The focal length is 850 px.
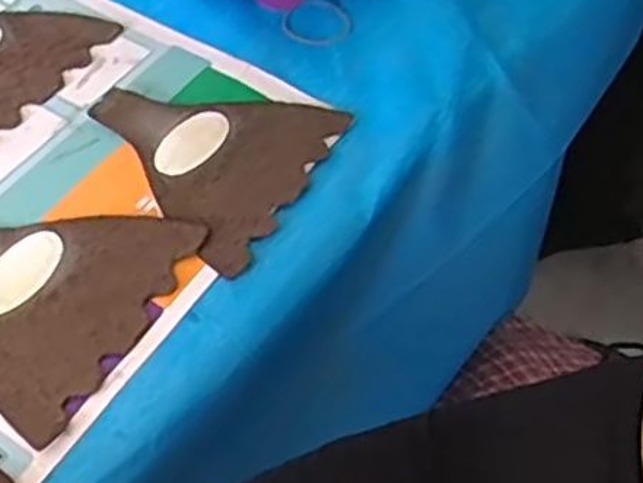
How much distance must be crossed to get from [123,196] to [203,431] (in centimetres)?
13.2

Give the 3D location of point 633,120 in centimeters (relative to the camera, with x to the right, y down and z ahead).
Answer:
(47.7, -18.5, 127.8)

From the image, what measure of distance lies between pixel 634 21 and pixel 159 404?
434 millimetres

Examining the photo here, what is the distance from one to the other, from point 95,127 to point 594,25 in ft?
1.10

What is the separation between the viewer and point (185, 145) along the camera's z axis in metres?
0.46

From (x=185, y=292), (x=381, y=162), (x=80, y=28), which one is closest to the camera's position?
(x=185, y=292)

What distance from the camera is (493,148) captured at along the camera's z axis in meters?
0.49

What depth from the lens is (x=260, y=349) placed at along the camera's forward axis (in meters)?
0.41

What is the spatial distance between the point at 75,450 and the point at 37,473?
0.057 feet

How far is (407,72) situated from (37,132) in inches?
8.38

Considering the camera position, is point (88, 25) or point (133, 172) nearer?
point (133, 172)

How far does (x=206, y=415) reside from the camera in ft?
1.28

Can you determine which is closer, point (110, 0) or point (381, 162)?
point (381, 162)

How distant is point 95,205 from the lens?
0.44 meters

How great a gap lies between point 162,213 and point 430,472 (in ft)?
0.68

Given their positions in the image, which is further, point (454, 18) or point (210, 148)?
point (454, 18)

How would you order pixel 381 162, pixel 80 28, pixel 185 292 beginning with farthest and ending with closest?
pixel 80 28
pixel 381 162
pixel 185 292

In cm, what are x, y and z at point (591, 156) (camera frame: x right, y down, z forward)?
(45.1, -14.1, 140.3)

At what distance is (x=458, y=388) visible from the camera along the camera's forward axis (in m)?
0.57

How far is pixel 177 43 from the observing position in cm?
51.4

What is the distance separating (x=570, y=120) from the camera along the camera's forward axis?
20.97 inches

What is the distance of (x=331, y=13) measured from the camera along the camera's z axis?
1.742 feet

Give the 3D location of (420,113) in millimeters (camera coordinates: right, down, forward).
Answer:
(57, -74, 487)
